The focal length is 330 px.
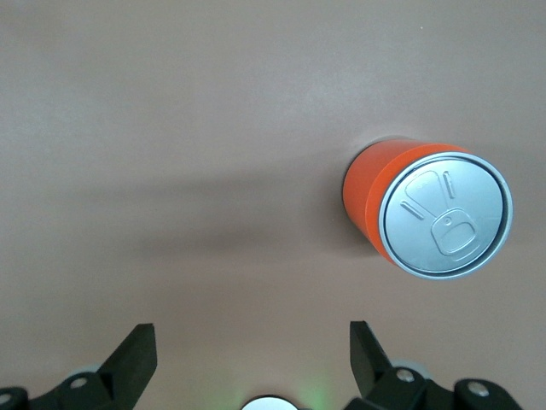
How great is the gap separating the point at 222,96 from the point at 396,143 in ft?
0.995

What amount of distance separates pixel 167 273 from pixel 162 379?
0.250 metres

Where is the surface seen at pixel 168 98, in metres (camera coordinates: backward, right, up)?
(-0.579, -0.188, 0.189)

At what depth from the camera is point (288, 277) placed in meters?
0.647

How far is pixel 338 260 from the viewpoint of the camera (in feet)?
2.092

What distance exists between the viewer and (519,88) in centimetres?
55.8

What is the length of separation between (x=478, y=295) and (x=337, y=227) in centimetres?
31.4

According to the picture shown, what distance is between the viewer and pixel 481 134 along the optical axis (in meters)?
0.577

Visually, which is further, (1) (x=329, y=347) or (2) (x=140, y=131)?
(1) (x=329, y=347)

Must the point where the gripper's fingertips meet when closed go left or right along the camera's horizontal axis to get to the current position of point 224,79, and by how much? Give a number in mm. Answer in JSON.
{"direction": "left", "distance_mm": 76}

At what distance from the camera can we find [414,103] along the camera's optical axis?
569 millimetres

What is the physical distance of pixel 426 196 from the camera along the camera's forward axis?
406mm

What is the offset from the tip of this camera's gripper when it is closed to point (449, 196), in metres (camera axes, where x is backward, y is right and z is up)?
(-0.241, 0.226, 0.071)

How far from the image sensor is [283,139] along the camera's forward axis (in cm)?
58.9

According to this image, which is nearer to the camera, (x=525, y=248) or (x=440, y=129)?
(x=440, y=129)

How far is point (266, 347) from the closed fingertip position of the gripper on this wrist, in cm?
56.9

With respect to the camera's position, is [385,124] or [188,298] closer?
[385,124]

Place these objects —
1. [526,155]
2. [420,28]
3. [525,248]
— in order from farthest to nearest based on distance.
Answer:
[525,248] → [526,155] → [420,28]

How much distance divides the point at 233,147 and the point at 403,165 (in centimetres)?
30.3

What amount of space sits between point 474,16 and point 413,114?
176mm

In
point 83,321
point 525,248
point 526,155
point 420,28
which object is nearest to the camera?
point 420,28

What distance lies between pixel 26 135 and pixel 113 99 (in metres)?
0.181

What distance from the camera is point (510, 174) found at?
59.1 centimetres

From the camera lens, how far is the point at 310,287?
0.651m

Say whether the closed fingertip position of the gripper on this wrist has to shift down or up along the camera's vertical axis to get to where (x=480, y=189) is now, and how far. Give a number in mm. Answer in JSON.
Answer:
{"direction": "up", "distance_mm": 81}

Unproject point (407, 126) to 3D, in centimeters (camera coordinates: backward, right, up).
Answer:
(-57.8, 23.2, 14.0)

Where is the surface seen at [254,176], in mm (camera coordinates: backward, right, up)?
(-605, -38, 55)
